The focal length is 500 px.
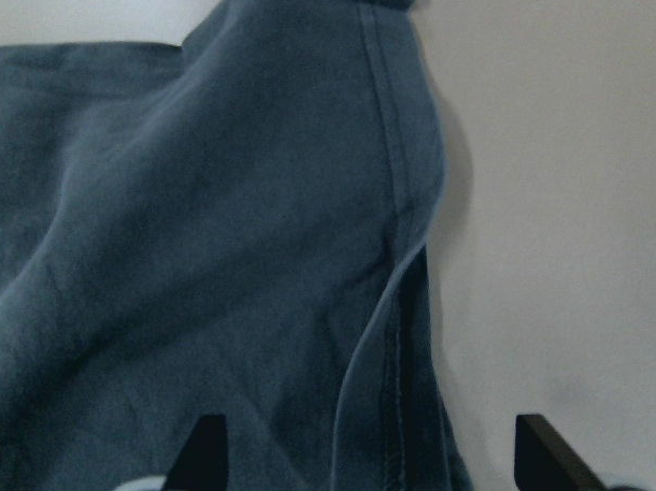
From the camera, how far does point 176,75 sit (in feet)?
0.76

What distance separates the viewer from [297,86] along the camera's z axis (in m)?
0.21

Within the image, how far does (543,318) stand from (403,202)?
0.07 meters

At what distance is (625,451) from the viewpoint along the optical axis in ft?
0.60

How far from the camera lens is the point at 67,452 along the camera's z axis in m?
0.19

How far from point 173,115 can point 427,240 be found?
119 millimetres

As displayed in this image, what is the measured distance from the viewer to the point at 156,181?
204mm

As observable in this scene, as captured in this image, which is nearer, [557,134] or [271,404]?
[271,404]

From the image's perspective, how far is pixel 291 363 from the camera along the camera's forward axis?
0.19 metres

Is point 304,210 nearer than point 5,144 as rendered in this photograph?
Yes

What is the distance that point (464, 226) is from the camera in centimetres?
20.5

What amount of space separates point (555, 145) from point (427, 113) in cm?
5.6

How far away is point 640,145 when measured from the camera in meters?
0.20

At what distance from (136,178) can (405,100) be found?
11.7cm

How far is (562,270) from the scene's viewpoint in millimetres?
197

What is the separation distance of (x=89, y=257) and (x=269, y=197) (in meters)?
0.07

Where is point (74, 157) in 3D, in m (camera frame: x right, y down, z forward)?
(-0.111, -0.039, 0.219)

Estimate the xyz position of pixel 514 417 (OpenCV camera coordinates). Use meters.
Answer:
(0.071, 0.066, 0.189)

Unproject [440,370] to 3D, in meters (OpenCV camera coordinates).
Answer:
(0.045, 0.050, 0.197)

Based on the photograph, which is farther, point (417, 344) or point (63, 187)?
point (63, 187)
